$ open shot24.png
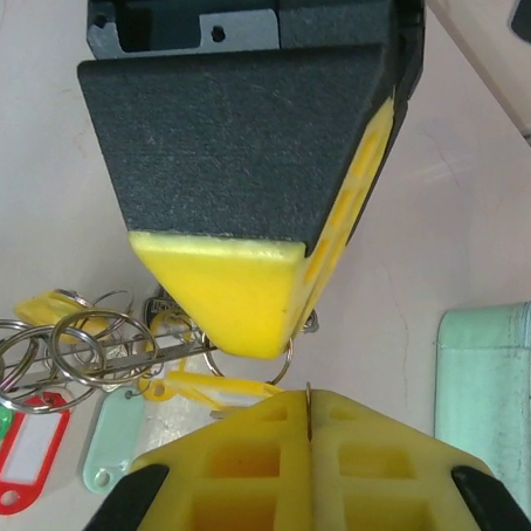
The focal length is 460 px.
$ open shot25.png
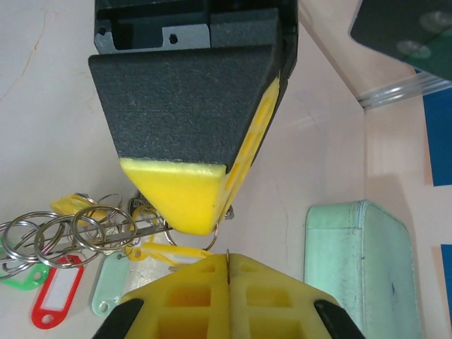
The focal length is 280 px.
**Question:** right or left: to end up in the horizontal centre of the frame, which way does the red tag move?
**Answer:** right

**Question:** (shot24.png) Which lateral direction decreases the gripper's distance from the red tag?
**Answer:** left

